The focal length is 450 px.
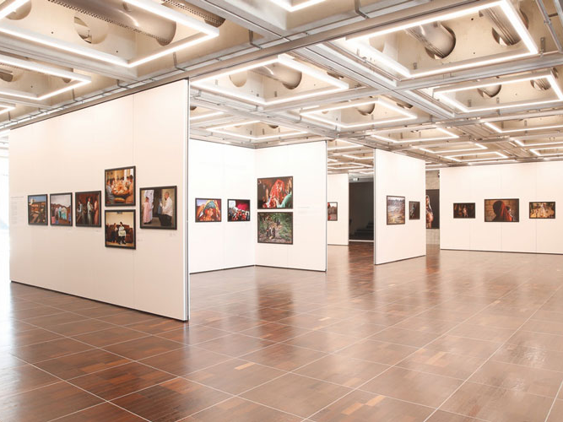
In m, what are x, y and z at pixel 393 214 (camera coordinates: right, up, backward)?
(5.28, -0.18, -20.70)

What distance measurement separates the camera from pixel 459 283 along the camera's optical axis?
14.1 metres

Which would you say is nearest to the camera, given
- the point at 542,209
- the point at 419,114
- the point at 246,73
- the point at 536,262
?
the point at 246,73

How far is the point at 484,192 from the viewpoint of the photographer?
2582 centimetres

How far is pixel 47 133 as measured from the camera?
13.3 meters

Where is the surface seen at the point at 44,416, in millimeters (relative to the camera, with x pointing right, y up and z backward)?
(-2610, -2267, -5028)

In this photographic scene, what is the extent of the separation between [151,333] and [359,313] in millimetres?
4387

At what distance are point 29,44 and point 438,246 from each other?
27.0 meters

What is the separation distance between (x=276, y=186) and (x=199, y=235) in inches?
149

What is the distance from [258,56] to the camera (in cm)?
821

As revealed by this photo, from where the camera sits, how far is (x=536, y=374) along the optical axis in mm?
6028

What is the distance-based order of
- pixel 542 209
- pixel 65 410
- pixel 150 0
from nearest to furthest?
1. pixel 65 410
2. pixel 150 0
3. pixel 542 209

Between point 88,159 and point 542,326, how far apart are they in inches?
446

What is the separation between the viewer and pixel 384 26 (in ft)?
22.3

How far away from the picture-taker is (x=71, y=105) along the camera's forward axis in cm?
1236

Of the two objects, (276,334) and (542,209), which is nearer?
(276,334)

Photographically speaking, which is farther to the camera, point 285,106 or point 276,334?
point 285,106

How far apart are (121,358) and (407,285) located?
9.18 meters

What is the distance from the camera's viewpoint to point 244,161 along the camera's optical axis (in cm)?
1857

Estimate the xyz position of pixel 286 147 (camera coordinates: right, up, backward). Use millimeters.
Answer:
(217, 2582, -18054)

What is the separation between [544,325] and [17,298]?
1269 centimetres

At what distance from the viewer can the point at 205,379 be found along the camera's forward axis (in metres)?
6.05

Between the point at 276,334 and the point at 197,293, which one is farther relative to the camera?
the point at 197,293
